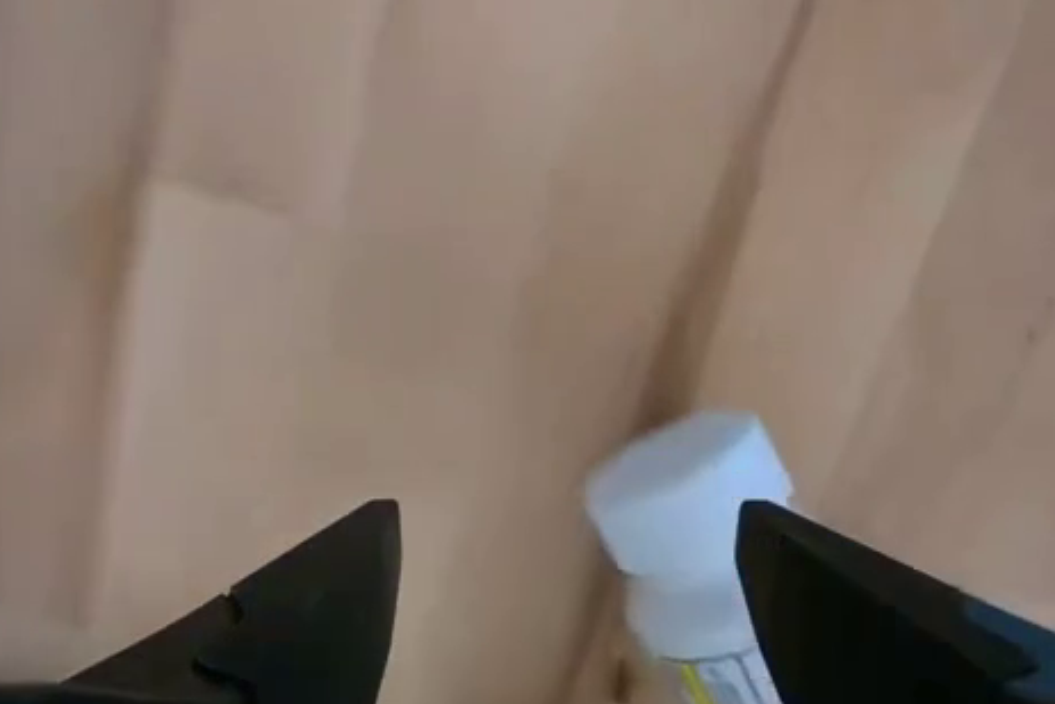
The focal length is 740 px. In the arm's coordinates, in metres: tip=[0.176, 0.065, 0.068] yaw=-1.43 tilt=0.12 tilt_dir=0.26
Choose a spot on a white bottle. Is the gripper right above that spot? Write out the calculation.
White bottle: at (666, 495)
Going straight down, the gripper lands at: (552, 395)
Error right in the image ≈ 0.023 m
Error up in the image ≈ -0.013 m
Image right, in the arm's axes = (cos(yaw), sin(yaw)) = (cos(-1.43), sin(-1.43)) = (0.140, -0.990)
Image up, in the arm's axes = (-sin(yaw), cos(yaw)) = (0.990, 0.140)
Move = error right · image right + error up · image up = 0.023 · (0.140, -0.990) + (-0.013) · (0.990, 0.140) = (-0.010, -0.025) m
Target = tip + move = (0.176, 0.065) + (-0.010, -0.025) = (0.166, 0.040) m
Distance to move = √((-0.010)² + (-0.025)²) = 0.027 m
Lined up (within 0.02 m)? 0.027 ≥ 0.02, so no
